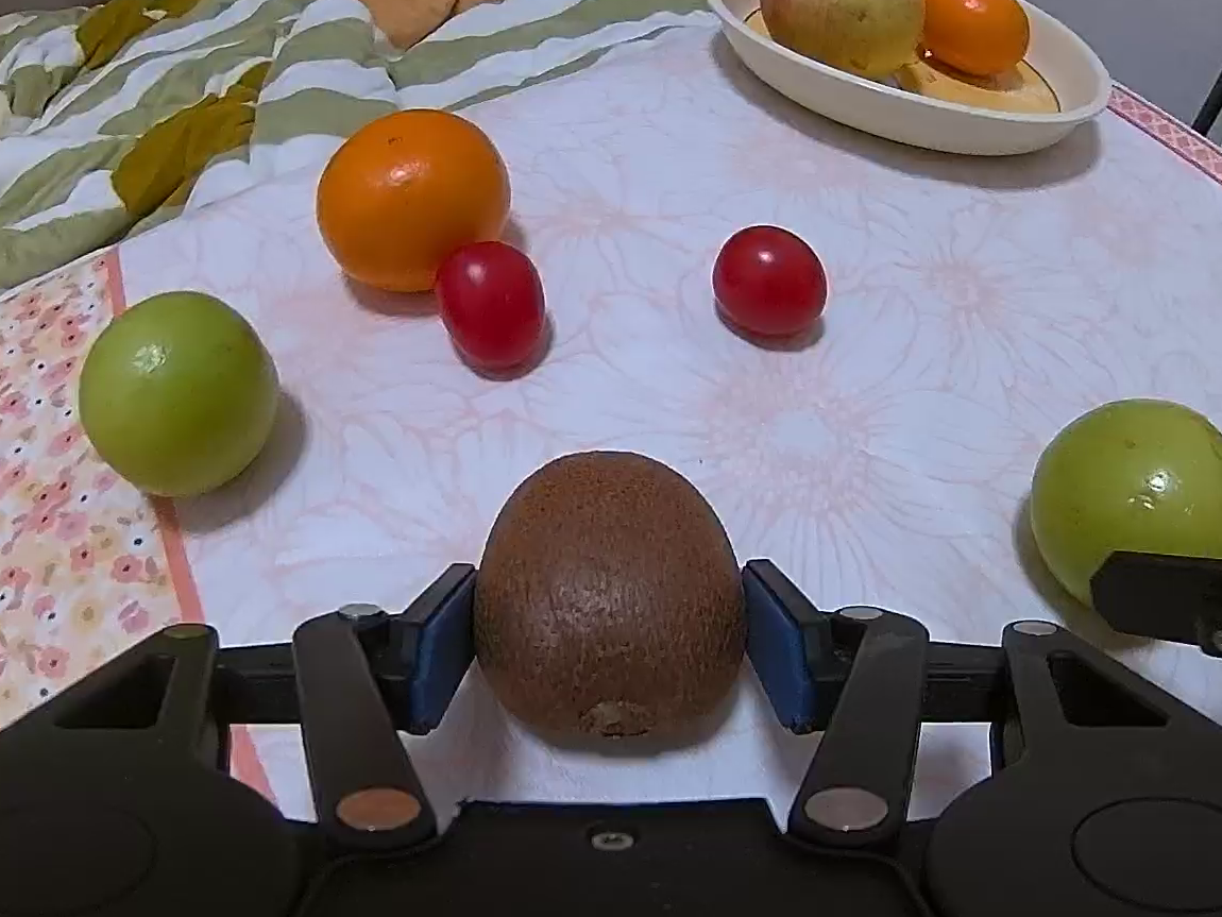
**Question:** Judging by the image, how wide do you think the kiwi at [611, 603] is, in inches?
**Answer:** 1.9 in.

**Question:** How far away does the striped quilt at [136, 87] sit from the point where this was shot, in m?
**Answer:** 0.706 m.

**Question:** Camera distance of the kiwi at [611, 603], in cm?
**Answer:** 12.8 cm.

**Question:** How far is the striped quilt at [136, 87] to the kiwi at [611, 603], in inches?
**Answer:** 34.0 in.

